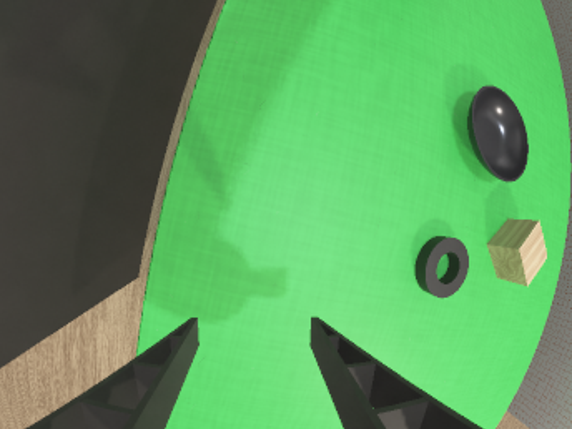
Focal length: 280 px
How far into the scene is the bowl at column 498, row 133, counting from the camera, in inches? It's roughly 10.9 in from the lens.
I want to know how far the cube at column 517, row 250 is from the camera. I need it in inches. I'd estimate 9.1 in.
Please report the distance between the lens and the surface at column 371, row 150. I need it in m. About 0.255 m from the camera.
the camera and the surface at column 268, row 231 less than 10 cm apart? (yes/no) no
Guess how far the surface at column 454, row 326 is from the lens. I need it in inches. That's 10.9 in.
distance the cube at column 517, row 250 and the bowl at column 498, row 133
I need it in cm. They're about 14.2 cm apart.
